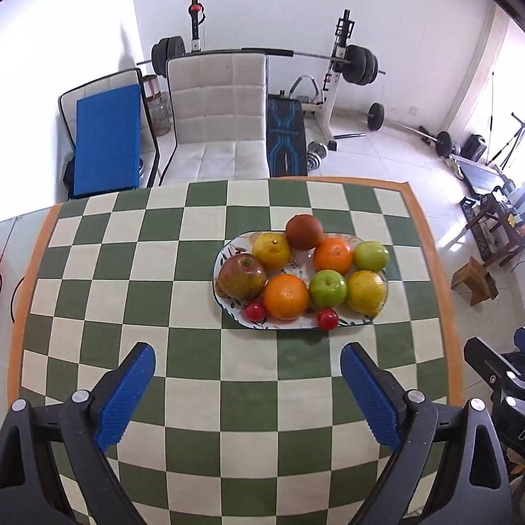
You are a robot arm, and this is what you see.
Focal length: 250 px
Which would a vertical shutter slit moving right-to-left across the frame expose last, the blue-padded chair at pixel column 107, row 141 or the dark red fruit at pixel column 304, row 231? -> the blue-padded chair
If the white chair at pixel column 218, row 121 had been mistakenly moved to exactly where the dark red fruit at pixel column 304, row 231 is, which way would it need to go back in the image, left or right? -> left
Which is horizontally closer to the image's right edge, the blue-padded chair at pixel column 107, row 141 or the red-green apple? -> the red-green apple
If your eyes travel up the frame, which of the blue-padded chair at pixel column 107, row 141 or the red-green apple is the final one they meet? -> the blue-padded chair
